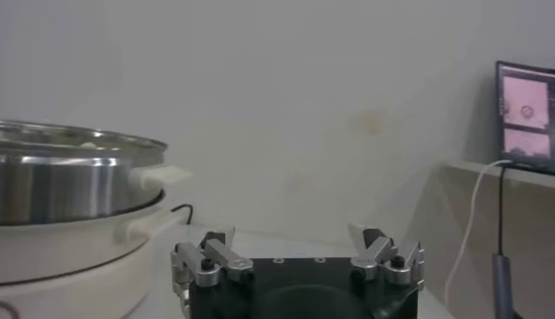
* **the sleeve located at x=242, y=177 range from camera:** No sleeve in view.
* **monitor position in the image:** x=525, y=117
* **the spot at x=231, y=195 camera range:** 29.4 in.
